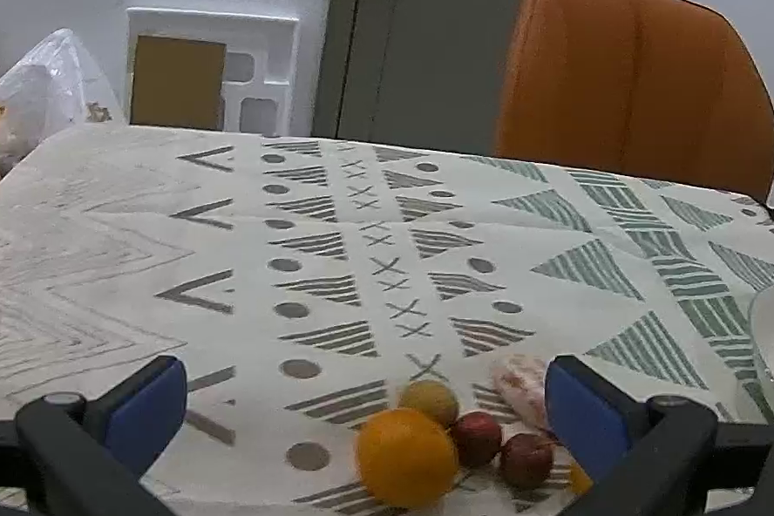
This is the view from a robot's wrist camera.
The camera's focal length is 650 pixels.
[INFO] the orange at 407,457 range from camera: 23.5 cm
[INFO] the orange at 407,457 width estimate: 3.9 cm
